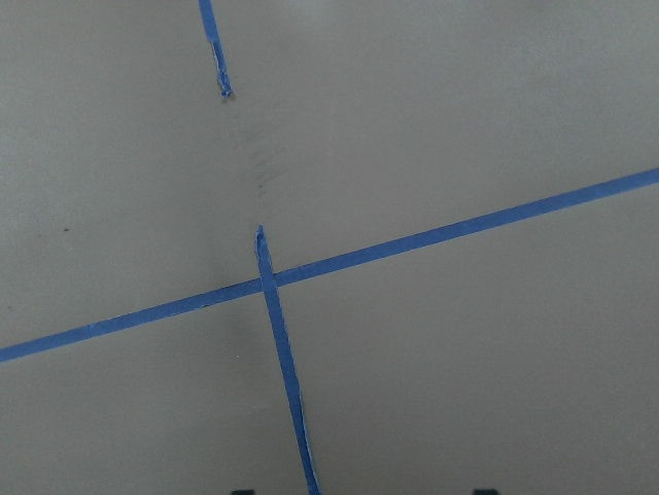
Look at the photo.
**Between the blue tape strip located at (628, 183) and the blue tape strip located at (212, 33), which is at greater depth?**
blue tape strip located at (212, 33)

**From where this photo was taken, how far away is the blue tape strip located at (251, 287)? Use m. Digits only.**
0.345

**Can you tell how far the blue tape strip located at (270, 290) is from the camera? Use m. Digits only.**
0.343

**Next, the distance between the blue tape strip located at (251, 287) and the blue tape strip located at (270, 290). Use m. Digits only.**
0.014

